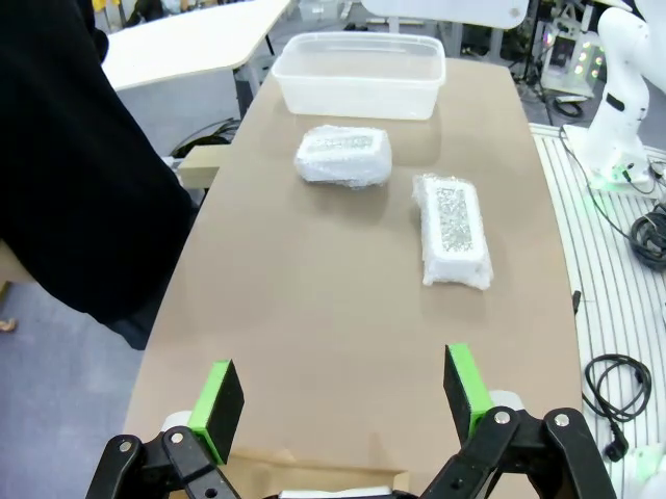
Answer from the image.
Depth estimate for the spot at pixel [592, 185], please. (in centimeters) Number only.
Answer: 74.9
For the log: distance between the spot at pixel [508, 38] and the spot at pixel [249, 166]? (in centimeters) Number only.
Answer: 236.3
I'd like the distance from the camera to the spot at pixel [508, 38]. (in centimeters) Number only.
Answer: 210.4
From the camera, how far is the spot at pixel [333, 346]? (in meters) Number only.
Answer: 0.470
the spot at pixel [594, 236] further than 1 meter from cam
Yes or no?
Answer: No
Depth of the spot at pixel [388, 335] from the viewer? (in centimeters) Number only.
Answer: 47.3
